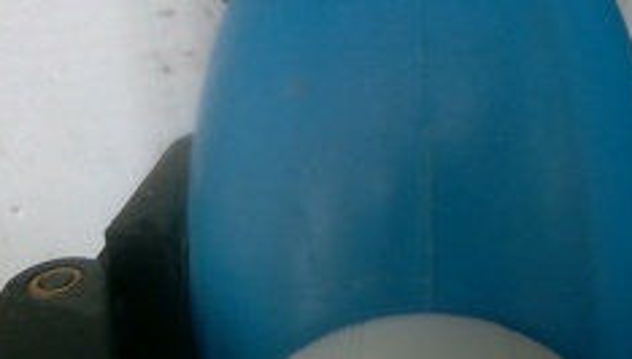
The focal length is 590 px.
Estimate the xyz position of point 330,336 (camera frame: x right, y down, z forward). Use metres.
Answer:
(0.002, 0.017, 0.064)

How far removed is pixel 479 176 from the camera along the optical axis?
0.217 feet

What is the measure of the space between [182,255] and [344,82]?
3.2 centimetres

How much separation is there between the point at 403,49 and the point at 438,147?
1.2 centimetres

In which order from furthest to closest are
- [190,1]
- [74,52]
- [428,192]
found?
[74,52] > [190,1] > [428,192]

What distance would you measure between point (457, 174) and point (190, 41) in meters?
0.275

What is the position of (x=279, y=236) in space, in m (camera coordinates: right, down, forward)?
(-0.004, 0.006, 0.069)

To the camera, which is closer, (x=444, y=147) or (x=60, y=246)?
(x=444, y=147)

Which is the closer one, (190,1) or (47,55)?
(190,1)

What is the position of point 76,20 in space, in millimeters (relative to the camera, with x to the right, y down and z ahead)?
(-132, -88, 321)

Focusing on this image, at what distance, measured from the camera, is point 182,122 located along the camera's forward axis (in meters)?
0.340

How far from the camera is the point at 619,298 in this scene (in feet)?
0.224

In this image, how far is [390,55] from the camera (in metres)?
0.067

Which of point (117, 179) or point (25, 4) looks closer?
point (25, 4)

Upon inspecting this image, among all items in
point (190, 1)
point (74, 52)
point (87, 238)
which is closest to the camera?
point (190, 1)

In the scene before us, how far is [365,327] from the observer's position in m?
0.063

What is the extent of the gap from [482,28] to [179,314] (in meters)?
0.053

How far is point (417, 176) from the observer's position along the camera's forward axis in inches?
2.61

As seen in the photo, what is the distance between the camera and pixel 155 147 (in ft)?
1.149

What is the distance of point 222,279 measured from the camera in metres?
0.072

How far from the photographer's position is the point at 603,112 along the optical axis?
6.8 cm

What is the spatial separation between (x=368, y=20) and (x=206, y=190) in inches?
1.14

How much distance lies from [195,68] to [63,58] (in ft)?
0.255
